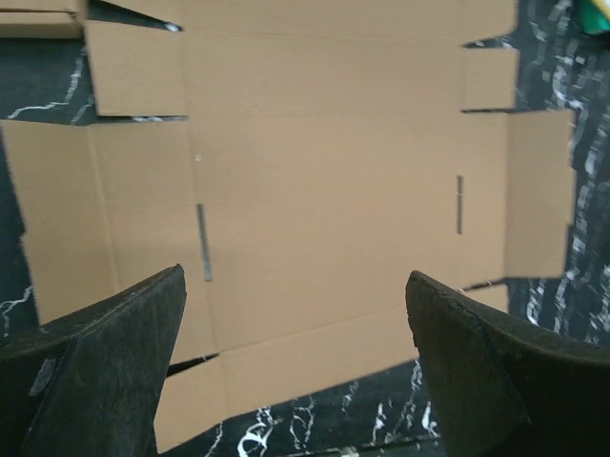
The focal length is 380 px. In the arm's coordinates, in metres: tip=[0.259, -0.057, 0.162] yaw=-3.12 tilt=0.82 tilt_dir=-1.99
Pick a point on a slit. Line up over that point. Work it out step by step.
Slit: pixel (200, 207)
Going straight down, the gripper lands at: (214, 229)
Error right in the picture ~ -0.010 m
Error up in the picture ~ 0.017 m
Picture right, in the arm's axes = (cos(yaw), sin(yaw)) = (cos(-3.12), sin(-3.12)) = (-1.000, -0.022)
Picture up, in the arm's axes = (-sin(yaw), cos(yaw)) = (0.022, -1.000)
Move = error right * picture right + error up * picture up = -0.010 * (-1.000, -0.022) + 0.017 * (0.022, -1.000) = (0.010, -0.017) m
Goal = tip + move = (0.259, -0.057) + (0.010, -0.017) = (0.269, -0.074) m
Length of the move = sqrt(0.010**2 + (-0.017)**2) = 0.01972 m
Already lined up (within 0.02 m)? 0.01972 < 0.02, so yes
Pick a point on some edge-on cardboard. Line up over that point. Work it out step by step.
Edge-on cardboard: pixel (337, 170)
Going straight down, the gripper lands at: (214, 229)
Error right in the picture ~ 0.105 m
Error up in the picture ~ 0.045 m
Picture right, in the arm's axes = (cos(yaw), sin(yaw)) = (cos(-3.12), sin(-3.12)) = (-1.000, -0.022)
Picture up, in the arm's axes = (-sin(yaw), cos(yaw)) = (0.022, -1.000)
Move = error right * picture right + error up * picture up = 0.105 * (-1.000, -0.022) + 0.045 * (0.022, -1.000) = (-0.104, -0.047) m
Goal = tip + move = (0.259, -0.057) + (-0.104, -0.047) = (0.155, -0.104) m
Length of the move = sqrt((-0.104)**2 + (-0.047)**2) = 0.114 m
Already lined up (within 0.02 m)? 0.114 >= 0.02, so no
